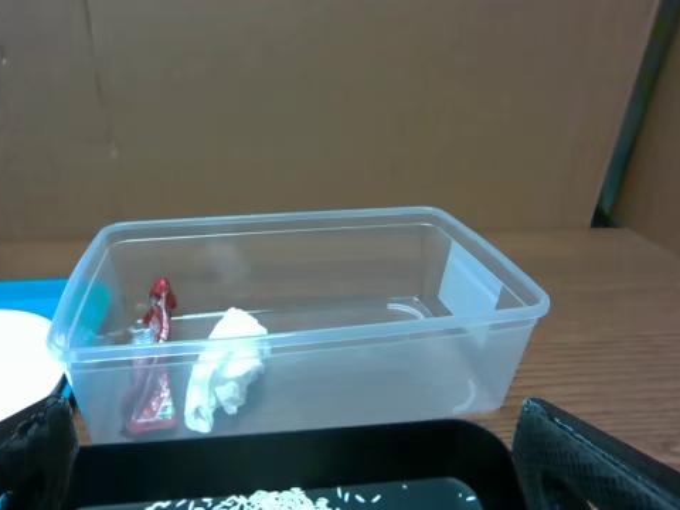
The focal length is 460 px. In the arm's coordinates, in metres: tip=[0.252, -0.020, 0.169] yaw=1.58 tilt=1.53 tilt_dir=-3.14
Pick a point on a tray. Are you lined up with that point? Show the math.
Tray: at (312, 442)
Where the gripper would land if lowered vertically: below the image
Error right in the image ~ 0.013 m
Error up in the image ~ 0.123 m
Image right, in the arm's axes = (cos(yaw), sin(yaw)) = (cos(1.58), sin(1.58)) = (-0.009, 1.000)
Image up, in the arm's axes = (-sin(yaw), cos(yaw)) = (-1.000, -0.009)
Move = error right * image right + error up * image up = 0.013 * (-0.009, 1.000) + 0.123 * (-1.000, -0.009) = (-0.123, 0.012) m
Target = tip + move = (0.252, -0.020) + (-0.123, 0.012) = (0.129, -0.008) m
Distance to move = sqrt((-0.123)**2 + 0.012**2) = 0.124 m
Lined up (within 0.02 m)? 0.124 >= 0.02, so no
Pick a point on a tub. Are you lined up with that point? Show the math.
Tub: at (466, 284)
Where the gripper would land if lowered vertically: below the image
Error right in the image ~ 0.153 m
Error up in the image ~ 0.275 m
Image right, in the arm's axes = (cos(yaw), sin(yaw)) = (cos(1.58), sin(1.58)) = (-0.009, 1.000)
Image up, in the arm's axes = (-sin(yaw), cos(yaw)) = (-1.000, -0.009)
Move = error right * image right + error up * image up = 0.153 * (-0.009, 1.000) + 0.275 * (-1.000, -0.009) = (-0.276, 0.151) m
Target = tip + move = (0.252, -0.020) + (-0.276, 0.151) = (-0.024, 0.131) m
Distance to move = sqrt((-0.276)**2 + 0.151**2) = 0.315 m
Lined up (within 0.02 m)? 0.315 >= 0.02, so no
